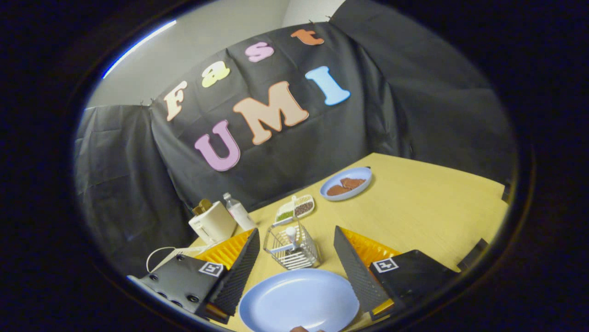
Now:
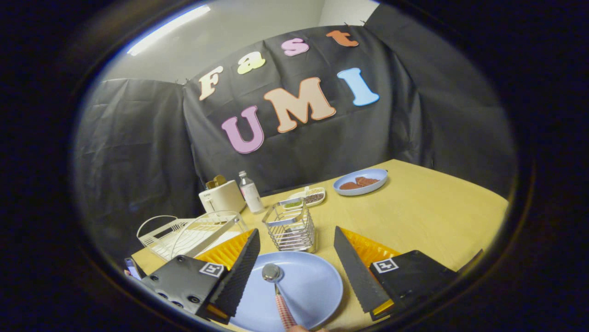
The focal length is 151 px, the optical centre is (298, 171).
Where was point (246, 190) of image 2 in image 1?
[234, 211]
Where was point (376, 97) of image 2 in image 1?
[347, 93]
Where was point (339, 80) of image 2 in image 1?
[308, 81]
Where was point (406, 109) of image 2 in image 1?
[378, 102]
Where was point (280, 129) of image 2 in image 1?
[254, 141]
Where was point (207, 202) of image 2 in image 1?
[199, 229]
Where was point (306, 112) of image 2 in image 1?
[279, 119]
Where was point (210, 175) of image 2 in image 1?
[194, 199]
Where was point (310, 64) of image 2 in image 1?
[276, 68]
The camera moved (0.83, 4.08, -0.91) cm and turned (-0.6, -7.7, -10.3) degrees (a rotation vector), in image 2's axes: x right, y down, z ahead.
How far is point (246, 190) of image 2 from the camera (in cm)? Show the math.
Same point in image 1: (234, 211)
Lens distortion: too large to triangulate
Depth by eye ≈ 54.6 cm
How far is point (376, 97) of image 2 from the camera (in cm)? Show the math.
Same point in image 1: (347, 93)
Lens distortion: too large to triangulate
Depth by eye ≈ 66.6 cm
